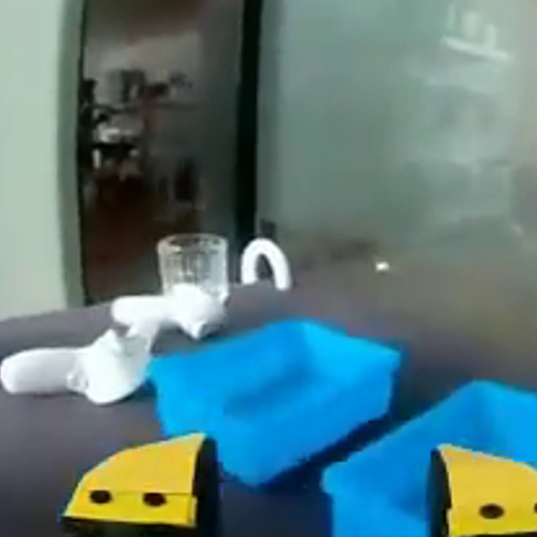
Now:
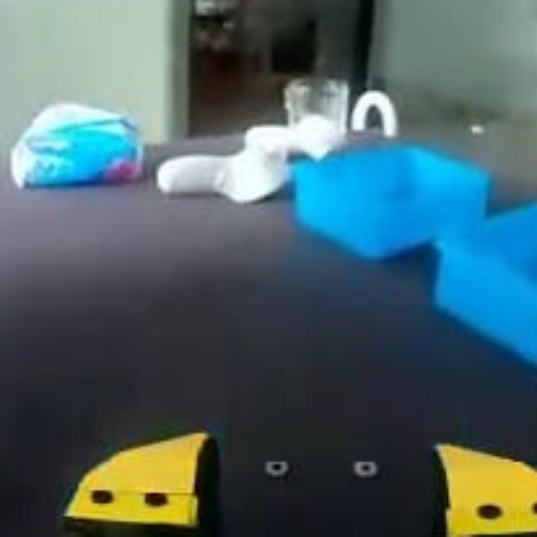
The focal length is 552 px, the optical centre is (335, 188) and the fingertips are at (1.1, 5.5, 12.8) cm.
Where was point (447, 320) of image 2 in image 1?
out of view
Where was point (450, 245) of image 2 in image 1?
[344, 483]
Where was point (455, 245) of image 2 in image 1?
[353, 484]
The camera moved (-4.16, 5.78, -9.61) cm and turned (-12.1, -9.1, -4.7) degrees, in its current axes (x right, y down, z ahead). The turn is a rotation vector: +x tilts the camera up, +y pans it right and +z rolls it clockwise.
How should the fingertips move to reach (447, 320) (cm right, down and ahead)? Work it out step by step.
Same point in image 1: out of view, so can't triangulate
Depth ~ 36.4 cm
Right of the camera ~ 7.7 cm
Down from the camera ~ 9.0 cm
Offset = (right, down, depth) - fingertips = (7.7, 9.0, 36.4) - (1.1, 5.5, 12.8) = (6.6, 3.5, 23.6) cm
Would closing now pinch that exact spot? no
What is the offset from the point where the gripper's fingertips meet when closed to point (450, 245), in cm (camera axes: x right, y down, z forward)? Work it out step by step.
Same point in image 1: (344, 483)
Lens distortion: too large to triangulate
Depth ~ 37.1 cm
Right of the camera ~ 7.9 cm
Down from the camera ~ 3.9 cm
Offset = (right, down, depth) - fingertips = (7.9, 3.9, 37.1) - (1.1, 5.5, 12.8) = (6.8, -1.6, 24.3) cm
Would closing now pinch that exact spot? no
